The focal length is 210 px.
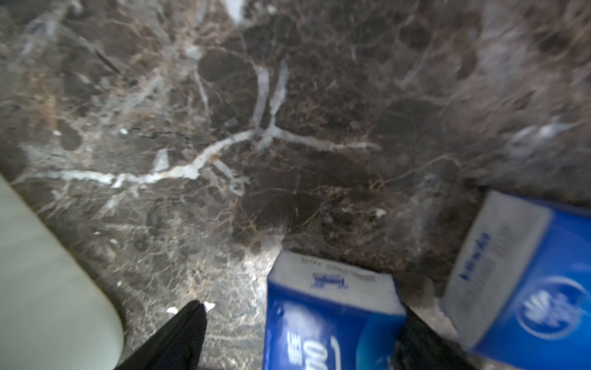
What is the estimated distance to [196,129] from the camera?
0.099 meters

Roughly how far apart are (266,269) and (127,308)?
0.110 m

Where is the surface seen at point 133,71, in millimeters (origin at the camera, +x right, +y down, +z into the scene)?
(-75, -52, 98)

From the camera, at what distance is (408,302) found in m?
0.099

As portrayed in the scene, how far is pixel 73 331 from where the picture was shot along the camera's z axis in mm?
117

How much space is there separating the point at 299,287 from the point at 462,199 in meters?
0.073

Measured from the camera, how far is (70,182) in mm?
123

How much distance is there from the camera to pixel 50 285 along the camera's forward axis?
0.118 meters

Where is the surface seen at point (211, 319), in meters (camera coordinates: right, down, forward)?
(-0.050, 0.074, 0.128)

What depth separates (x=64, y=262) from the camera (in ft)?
0.425

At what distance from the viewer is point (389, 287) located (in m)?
0.087

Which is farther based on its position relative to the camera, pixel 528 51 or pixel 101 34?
pixel 101 34

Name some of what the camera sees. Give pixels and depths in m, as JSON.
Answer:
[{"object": "blue pack", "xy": [330, 319], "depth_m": 0.075}]

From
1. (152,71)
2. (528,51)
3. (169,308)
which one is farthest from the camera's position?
(169,308)

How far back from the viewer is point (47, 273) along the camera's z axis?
4.72 inches

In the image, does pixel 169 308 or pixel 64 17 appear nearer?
pixel 64 17

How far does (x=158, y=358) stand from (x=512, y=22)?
149 millimetres

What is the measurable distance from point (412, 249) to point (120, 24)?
16.2 centimetres
